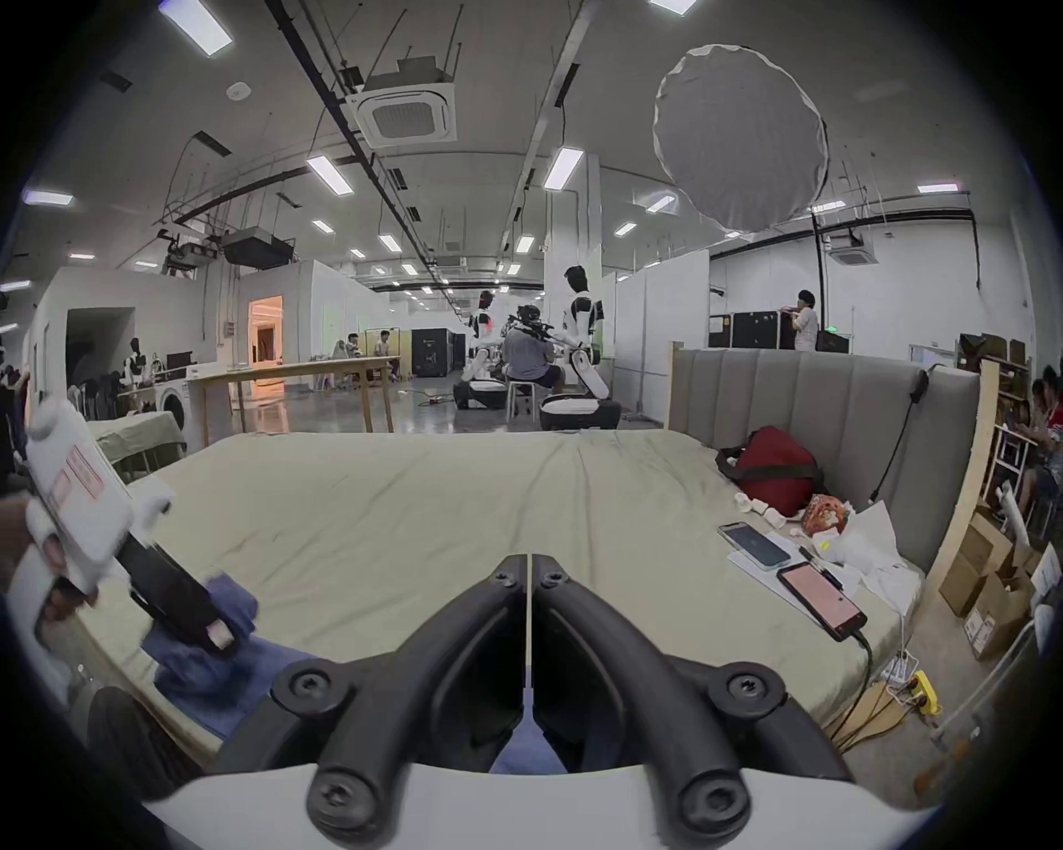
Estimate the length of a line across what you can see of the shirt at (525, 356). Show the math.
Actual size: about 49.3 cm
Edge pixels: (502, 349), (548, 364)
Size in the image = sqrt((548 - 502)^2 + (364 - 349)^2) = 48 px
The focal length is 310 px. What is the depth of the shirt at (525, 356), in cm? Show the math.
Distance from the camera = focal length * actual size / size in the image = 310 * 49.3 / 48 = 318.4 cm
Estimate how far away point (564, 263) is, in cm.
557.5
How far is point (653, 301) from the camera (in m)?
3.073
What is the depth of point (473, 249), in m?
7.317
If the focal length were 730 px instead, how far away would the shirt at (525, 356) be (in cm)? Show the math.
Distance from the camera = focal length * actual size / size in the image = 730 * 49.3 / 48 = 749.8 cm
